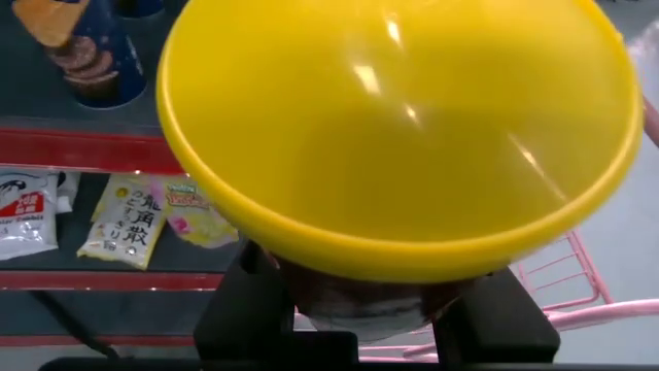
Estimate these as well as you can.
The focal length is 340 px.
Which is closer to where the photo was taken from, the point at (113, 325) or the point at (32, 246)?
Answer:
The point at (32, 246), it seems.
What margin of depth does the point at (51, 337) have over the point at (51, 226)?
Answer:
27.6 cm more distance.
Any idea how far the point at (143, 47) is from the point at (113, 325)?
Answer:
About 87.8 cm, straight-line.
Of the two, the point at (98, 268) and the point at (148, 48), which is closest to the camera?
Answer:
It looks like the point at (148, 48) is nearer.
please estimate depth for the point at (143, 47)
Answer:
Depth: 37.6 cm.
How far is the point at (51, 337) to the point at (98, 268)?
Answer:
Somewhere around 49.1 cm.
